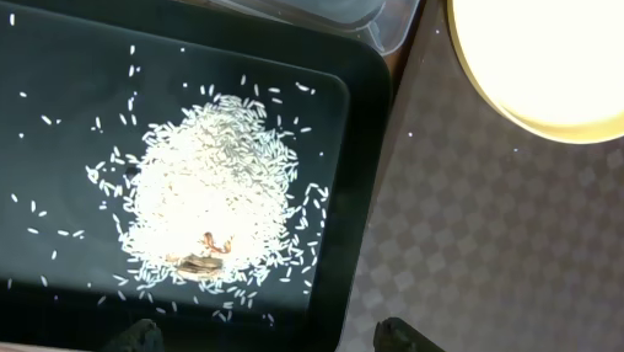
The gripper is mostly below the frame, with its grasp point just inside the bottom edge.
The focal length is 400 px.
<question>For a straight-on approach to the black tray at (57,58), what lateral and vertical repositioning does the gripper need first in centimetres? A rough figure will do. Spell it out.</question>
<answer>Twelve centimetres left; four centimetres up</answer>
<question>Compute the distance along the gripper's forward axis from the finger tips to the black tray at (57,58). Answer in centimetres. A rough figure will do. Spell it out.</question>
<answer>Sixteen centimetres</answer>
